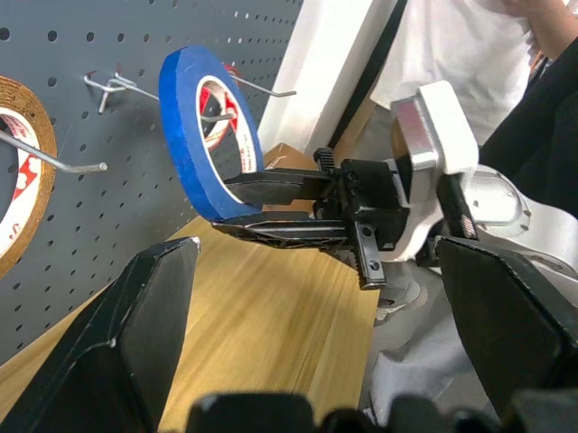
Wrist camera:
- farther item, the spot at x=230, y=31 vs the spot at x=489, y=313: the spot at x=230, y=31
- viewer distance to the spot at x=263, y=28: 0.383 m
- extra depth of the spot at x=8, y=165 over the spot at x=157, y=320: 0.108 m
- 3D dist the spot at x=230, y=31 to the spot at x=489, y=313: 0.326 m
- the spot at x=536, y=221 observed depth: 0.222 m
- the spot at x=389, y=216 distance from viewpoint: 0.194 m
